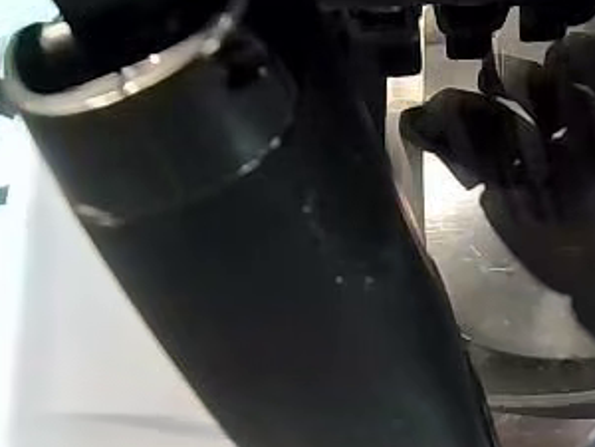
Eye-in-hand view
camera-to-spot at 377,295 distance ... 6.7 cm
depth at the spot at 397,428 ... 7.6 cm
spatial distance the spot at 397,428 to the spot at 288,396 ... 1.6 cm
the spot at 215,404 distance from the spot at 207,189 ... 3.1 cm
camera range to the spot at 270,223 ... 5.9 cm
